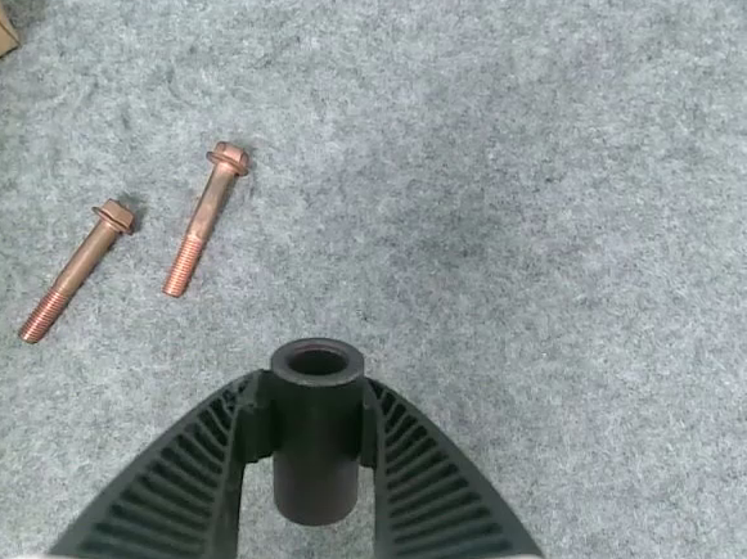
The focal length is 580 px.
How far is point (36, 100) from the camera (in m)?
0.285
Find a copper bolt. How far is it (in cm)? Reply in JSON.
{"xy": [230, 161], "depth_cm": 26.8}
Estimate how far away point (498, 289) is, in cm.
27.8
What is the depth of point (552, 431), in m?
0.268
